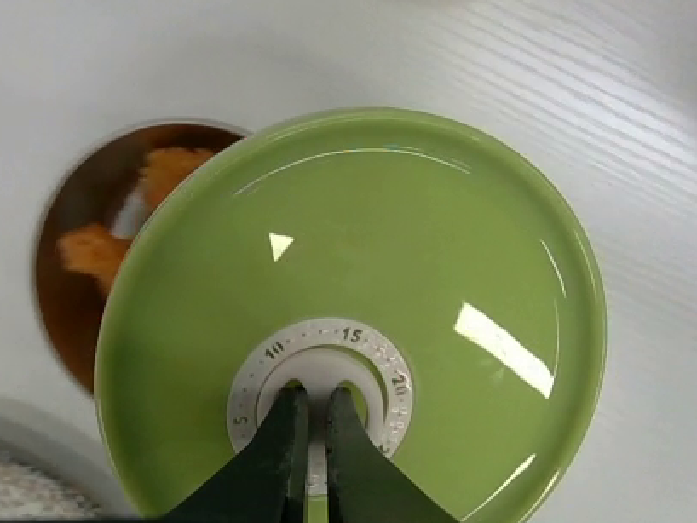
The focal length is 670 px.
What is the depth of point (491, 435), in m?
0.156
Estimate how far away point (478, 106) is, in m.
0.279
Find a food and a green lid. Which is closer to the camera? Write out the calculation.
Food: at (162, 174), depth ≈ 23.5 cm
Green lid: at (438, 285), depth ≈ 14.4 cm
Comparison: 14.4 < 23.5
Closer: green lid
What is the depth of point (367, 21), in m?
0.275
